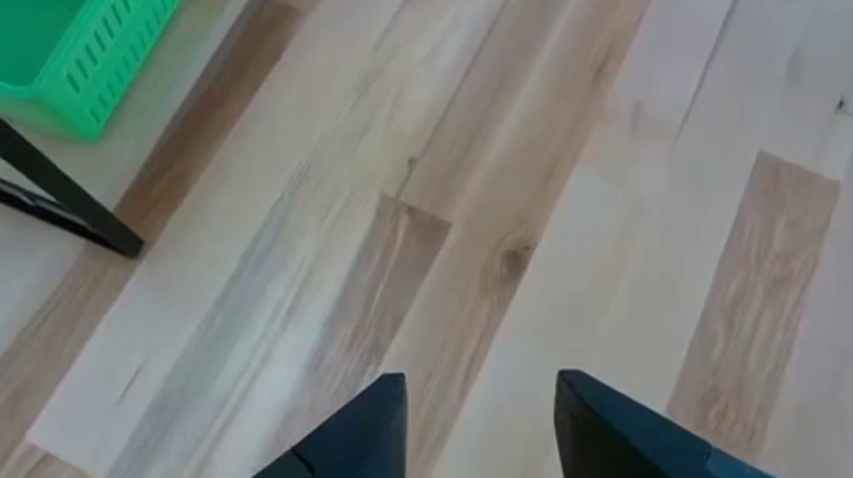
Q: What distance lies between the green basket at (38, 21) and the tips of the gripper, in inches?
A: 13.2
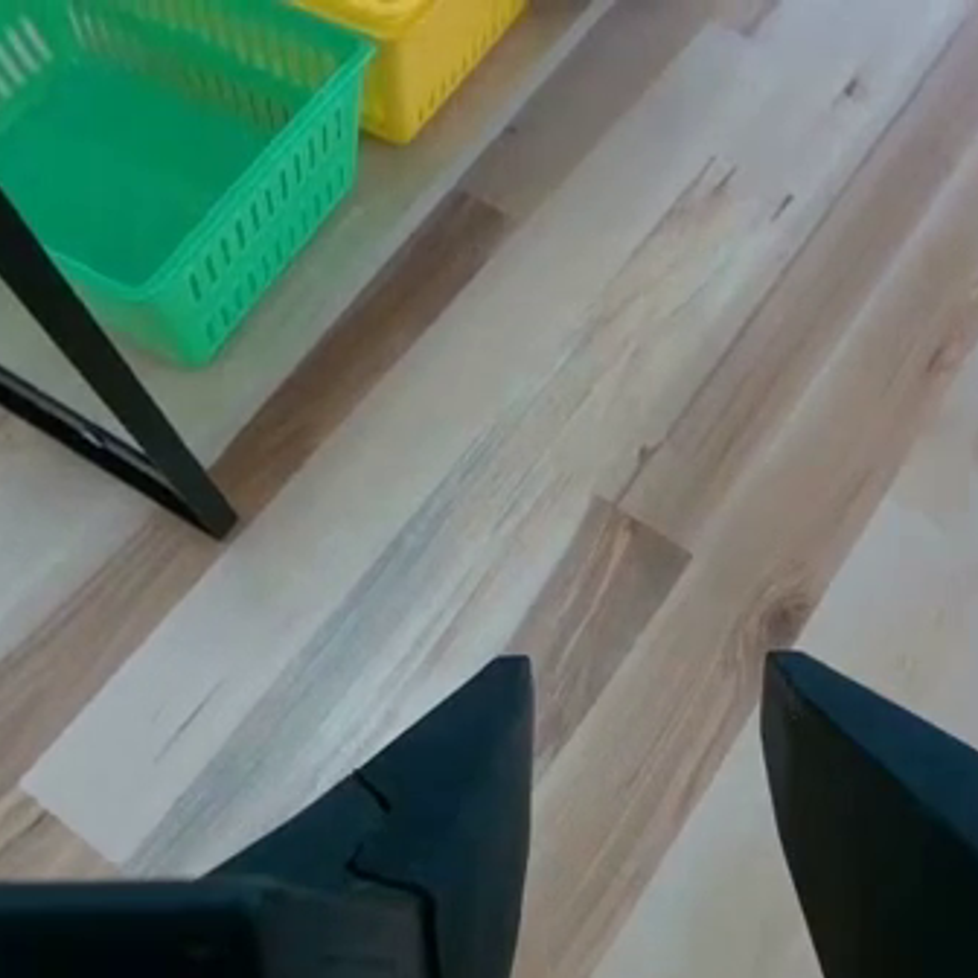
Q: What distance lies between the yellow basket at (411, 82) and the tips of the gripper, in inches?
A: 10.8
